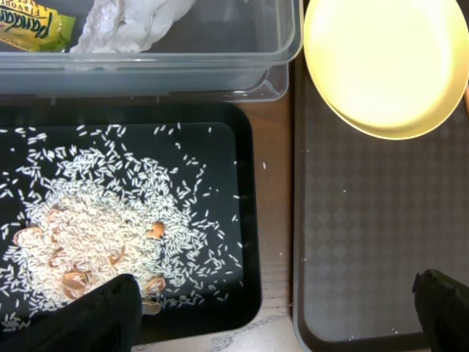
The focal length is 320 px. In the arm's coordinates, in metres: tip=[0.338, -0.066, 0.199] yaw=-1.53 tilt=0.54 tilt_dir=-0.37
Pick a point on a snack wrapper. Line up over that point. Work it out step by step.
Snack wrapper: pixel (20, 22)
Going straight down, the gripper lands at: (221, 220)
Gap right in the image ≈ -0.159 m
Gap up in the image ≈ 0.157 m
Image right, in the arm's axes = (cos(yaw), sin(yaw)) = (cos(-1.53), sin(-1.53)) = (0.041, -0.999)
Image up, in the arm's axes = (-sin(yaw), cos(yaw)) = (0.999, 0.041)
Move = gap right × image right + gap up × image up = -0.159 × (0.041, -0.999) + 0.157 × (0.999, 0.041) = (0.150, 0.165) m
Target = tip + move = (0.338, -0.066) + (0.150, 0.165) = (0.488, 0.099) m
Length of the move = √(0.150² + 0.165²) = 0.223 m
Lined up already (within 0.02 m)? 0.223 ≥ 0.02, so no
